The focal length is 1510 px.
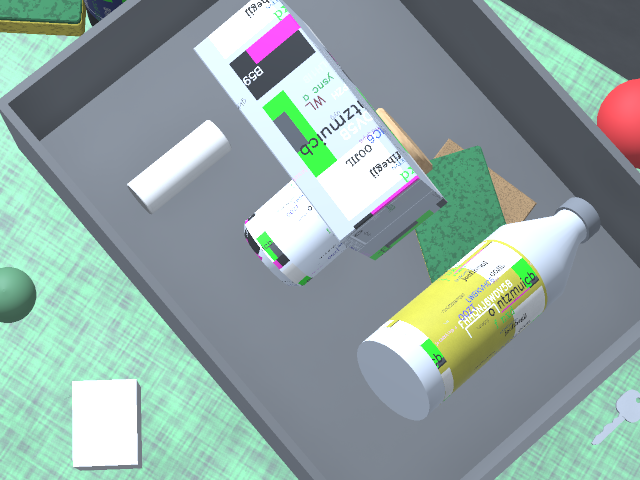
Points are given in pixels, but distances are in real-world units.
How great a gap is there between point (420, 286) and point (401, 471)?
13.6 cm

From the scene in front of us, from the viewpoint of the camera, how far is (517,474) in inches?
43.04

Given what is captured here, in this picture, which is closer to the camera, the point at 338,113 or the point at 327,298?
the point at 338,113

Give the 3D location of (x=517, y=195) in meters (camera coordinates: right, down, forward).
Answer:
(0.144, -0.033, 1.105)

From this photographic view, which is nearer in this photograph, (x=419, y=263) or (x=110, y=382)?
(x=110, y=382)

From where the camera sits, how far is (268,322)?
3.612ft

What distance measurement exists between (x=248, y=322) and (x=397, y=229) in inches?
6.74

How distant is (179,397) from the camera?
1.089 meters

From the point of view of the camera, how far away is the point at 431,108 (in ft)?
3.741

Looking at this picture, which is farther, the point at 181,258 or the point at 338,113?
the point at 181,258

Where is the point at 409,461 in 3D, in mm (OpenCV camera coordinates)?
(64, 159, 1087)

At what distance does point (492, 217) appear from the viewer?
3.486ft

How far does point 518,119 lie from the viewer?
1.120 meters

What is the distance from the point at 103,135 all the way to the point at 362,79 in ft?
0.651

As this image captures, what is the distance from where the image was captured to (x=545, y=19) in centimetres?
202.9

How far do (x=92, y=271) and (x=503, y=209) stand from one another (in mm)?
303

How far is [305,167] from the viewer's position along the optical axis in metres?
0.930

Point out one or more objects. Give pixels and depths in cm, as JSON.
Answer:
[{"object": "cylinder", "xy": [179, 166], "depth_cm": 109.1}, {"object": "key", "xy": [625, 413], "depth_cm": 110.4}]
